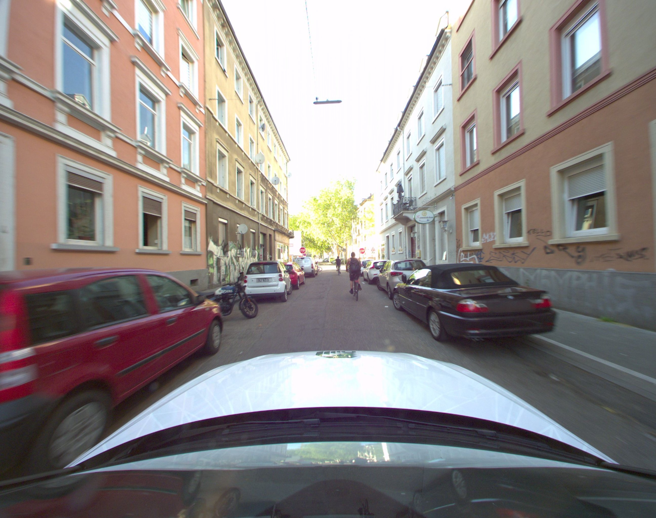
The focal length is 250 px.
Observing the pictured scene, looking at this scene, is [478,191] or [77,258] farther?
[478,191]

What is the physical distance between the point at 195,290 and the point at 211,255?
30.8 feet

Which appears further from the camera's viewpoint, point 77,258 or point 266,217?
point 266,217

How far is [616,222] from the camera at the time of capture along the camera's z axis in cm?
497

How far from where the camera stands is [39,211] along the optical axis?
5.14 m

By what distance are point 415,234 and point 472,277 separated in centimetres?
1189

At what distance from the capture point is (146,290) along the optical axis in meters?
2.72

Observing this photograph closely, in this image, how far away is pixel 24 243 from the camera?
4.88 m

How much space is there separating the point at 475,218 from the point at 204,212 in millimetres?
12200

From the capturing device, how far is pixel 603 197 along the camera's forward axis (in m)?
5.15

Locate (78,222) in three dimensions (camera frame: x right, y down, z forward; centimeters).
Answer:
(-660, -91, 639)

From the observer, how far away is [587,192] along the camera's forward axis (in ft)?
18.8

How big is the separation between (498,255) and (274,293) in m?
7.99

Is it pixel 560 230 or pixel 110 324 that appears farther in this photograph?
pixel 560 230

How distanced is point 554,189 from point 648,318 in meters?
3.42

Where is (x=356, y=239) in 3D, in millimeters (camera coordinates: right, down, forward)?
(6930, -5261, 71455)

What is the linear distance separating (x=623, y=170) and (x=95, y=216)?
12418 millimetres

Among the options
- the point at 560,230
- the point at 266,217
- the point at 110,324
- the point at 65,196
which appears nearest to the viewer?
the point at 110,324

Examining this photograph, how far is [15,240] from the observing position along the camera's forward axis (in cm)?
473

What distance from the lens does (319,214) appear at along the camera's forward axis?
6311 centimetres

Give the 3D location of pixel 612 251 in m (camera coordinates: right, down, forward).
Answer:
(5.77, -0.12, 5.06)

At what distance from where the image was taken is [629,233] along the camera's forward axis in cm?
475

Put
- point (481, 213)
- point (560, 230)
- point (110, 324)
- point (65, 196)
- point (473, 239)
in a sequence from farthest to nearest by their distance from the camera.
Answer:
point (473, 239), point (481, 213), point (560, 230), point (65, 196), point (110, 324)
